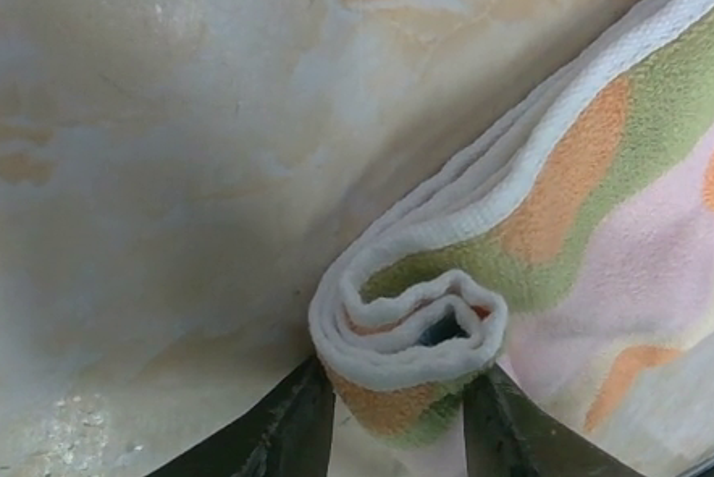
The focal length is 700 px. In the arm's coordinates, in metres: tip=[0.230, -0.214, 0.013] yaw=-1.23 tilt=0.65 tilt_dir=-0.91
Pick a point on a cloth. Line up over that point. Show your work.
Cloth: pixel (587, 240)
Going straight down, the gripper lands at: (391, 370)
Offset right in the image ≈ 0.050 m
Offset up in the image ≈ 0.016 m
Image right, in the arm's axes = (cos(yaw), sin(yaw)) = (cos(-1.23), sin(-1.23)) = (0.334, -0.942)
Image up, in the arm's axes = (-sin(yaw), cos(yaw)) = (0.942, 0.334)
Move = offset right × image right + offset up × image up = 0.050 × (0.334, -0.942) + 0.016 × (0.942, 0.334) = (0.032, -0.042) m
New position = tip + move = (0.230, -0.214) + (0.032, -0.042) = (0.262, -0.256) m
Distance to move = √(0.032² + (-0.042)²) = 0.053 m
Lined up already (within 0.02 m)? 0.053 ≥ 0.02, so no
